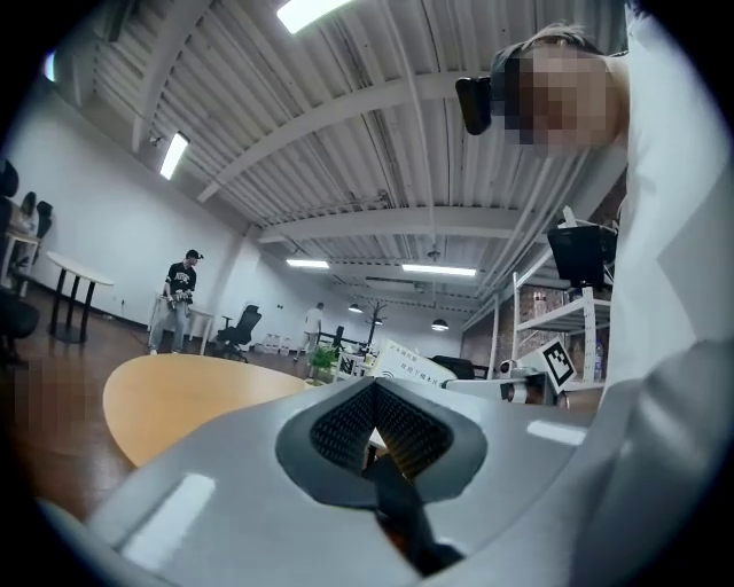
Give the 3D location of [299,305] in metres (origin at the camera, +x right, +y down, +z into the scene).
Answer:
(-2.296, 0.434, 5.406)

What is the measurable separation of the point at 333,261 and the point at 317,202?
90.41 inches

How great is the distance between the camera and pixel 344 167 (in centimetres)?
194.5

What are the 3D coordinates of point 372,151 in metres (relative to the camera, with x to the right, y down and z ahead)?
(0.021, -1.620, 1.672)

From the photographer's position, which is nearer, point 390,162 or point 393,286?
point 390,162

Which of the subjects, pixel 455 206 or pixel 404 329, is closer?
pixel 455 206

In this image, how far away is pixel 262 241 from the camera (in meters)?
3.729

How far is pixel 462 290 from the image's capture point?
4.524 metres

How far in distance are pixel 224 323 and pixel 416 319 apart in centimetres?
506.5

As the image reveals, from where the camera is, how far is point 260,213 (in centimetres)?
324.7

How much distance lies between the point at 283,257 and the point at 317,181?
10.509 feet

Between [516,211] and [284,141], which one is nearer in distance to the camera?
[284,141]

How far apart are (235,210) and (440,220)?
4.355 metres

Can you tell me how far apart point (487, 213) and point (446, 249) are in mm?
1254

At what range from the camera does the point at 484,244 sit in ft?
8.884

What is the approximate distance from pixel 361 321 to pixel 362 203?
335.2cm

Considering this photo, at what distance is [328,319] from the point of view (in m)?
5.193

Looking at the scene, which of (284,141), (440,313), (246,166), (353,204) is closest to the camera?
(284,141)

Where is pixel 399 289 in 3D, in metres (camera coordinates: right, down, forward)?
(0.803, -0.077, 4.676)

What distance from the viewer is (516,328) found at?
53.47 inches

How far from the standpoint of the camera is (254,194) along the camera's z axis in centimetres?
263.9

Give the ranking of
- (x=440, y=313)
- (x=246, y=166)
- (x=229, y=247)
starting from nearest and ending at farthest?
1. (x=246, y=166)
2. (x=229, y=247)
3. (x=440, y=313)

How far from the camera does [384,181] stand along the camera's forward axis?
6.763 ft
